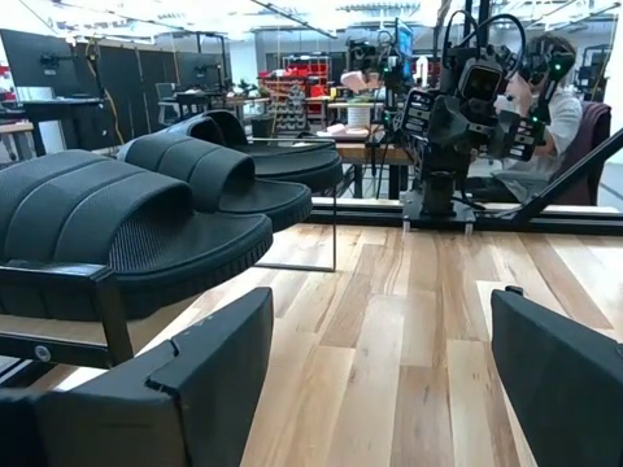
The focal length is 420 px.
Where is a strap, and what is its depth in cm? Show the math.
Position in the image: (196, 161)
Endpoints: (129, 151), (225, 183)
Apparent size = sqrt((225 - 129)**2 + (183 - 151)**2) = 101 px
Real size ~ 6.9 cm
Depth = focal length * real size / apparent size = 420 * 6.9 / 101 = 28.7 cm
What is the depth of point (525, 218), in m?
0.763
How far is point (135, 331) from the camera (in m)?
0.189
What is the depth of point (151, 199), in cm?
21.8
